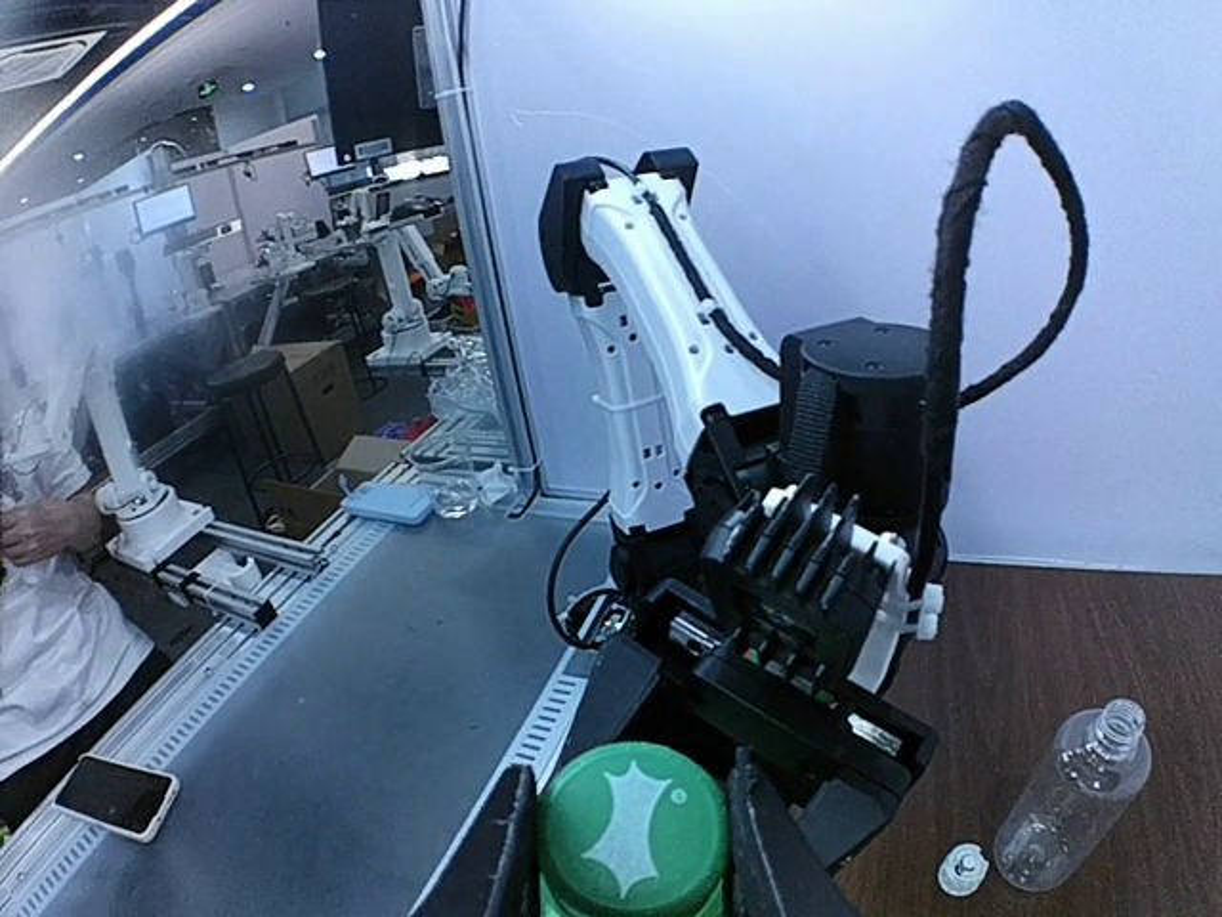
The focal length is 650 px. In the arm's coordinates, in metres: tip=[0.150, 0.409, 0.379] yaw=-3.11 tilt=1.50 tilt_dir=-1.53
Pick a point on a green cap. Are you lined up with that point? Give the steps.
Green cap: at (634, 835)
Going straight down, the gripper lands at: (630, 802)
Offset right in the picture: about 0.002 m
Offset up in the picture: about -0.011 m
Picture right, in the arm's axes = (cos(yaw), sin(yaw)) = (cos(-3.11), sin(-3.11)) = (-1.000, -0.032)
Picture up, in the arm's axes = (-sin(yaw), cos(yaw)) = (0.032, -1.000)
Move = offset right * picture right + offset up * picture up = 0.002 * (-1.000, -0.032) + (-0.011) * (0.032, -1.000) = (-0.002, 0.011) m
Target = tip + move = (0.150, 0.409) + (-0.002, 0.011) = (0.148, 0.420) m
Distance to move = sqrt((-0.002)^2 + 0.011^2) = 0.011 m
Lined up (within 0.02 m)? 0.011 < 0.02, so yes
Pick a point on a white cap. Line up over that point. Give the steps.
White cap: at (965, 868)
Going straight down, the gripper lands at: (630, 802)
Offset right in the picture: about 0.199 m
Offset up in the picture: about 0.110 m, ignoring height (the point only appears below the landing spot because of the viewpoint)
Picture right, in the arm's axes = (cos(yaw), sin(yaw)) = (cos(-3.11), sin(-3.11)) = (-1.000, -0.032)
Picture up, in the arm's axes = (-sin(yaw), cos(yaw)) = (0.032, -1.000)
Move = offset right * picture right + offset up * picture up = 0.199 * (-1.000, -0.032) + 0.110 * (0.032, -1.000) = (-0.195, -0.116) m
Target = tip + move = (0.150, 0.409) + (-0.195, -0.116) = (-0.045, 0.293) m
Distance to move = sqrt((-0.195)^2 + (-0.116)^2) = 0.227 m
Lined up before the move (within 0.02 m)? 0.227 >= 0.02, so no
